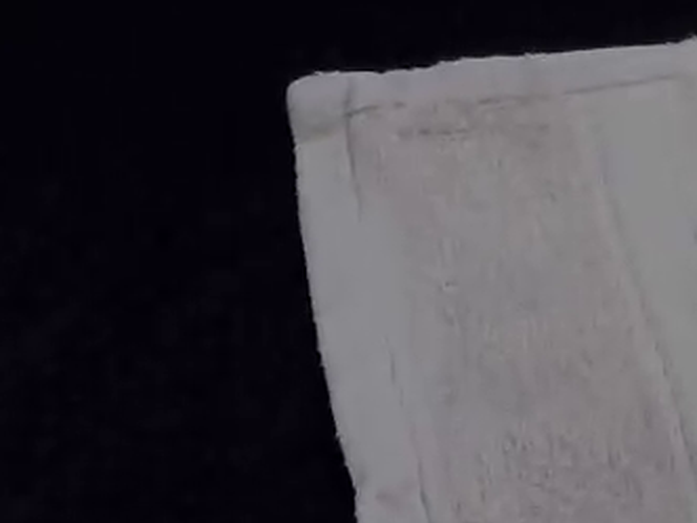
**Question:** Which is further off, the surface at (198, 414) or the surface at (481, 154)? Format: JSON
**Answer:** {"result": "surface at (481, 154)"}

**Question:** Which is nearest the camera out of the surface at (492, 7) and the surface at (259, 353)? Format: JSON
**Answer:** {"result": "surface at (259, 353)"}

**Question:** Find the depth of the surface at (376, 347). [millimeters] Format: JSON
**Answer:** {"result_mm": 222}

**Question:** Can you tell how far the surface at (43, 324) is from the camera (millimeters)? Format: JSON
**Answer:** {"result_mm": 219}

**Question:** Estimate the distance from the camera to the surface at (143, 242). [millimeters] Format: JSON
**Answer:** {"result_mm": 229}

